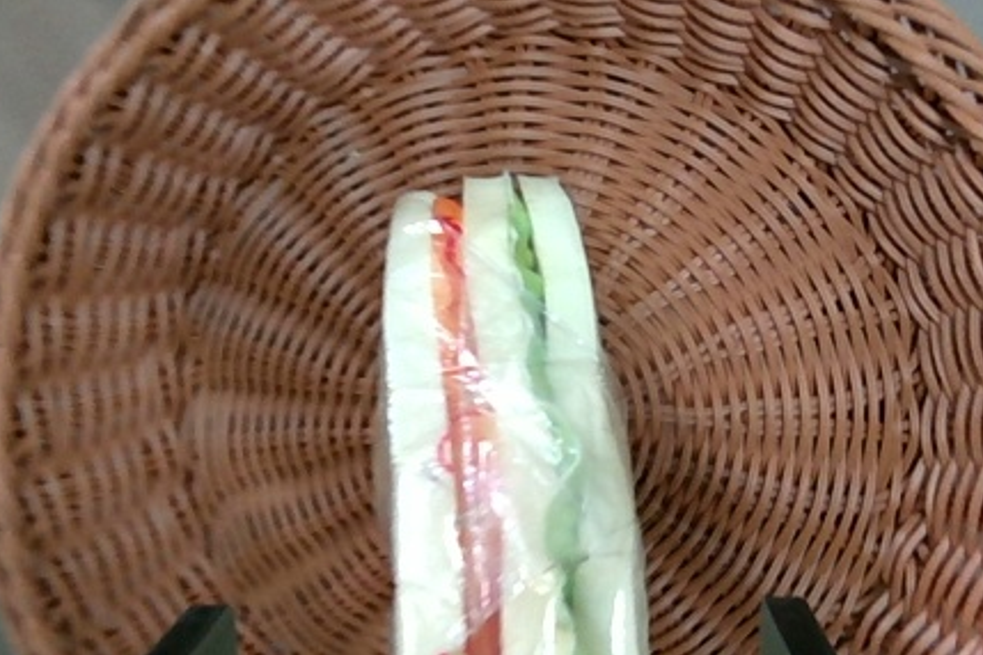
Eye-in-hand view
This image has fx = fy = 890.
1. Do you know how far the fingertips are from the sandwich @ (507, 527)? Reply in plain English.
Around 0.4 inches, I'd say.
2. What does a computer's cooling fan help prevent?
Overheating
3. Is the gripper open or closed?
The gripper is open, with its two fingers far apart.
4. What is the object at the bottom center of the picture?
It is a sandwich wrapped in clear plastic.
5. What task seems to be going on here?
Picking up or placing a wrapped sandwich
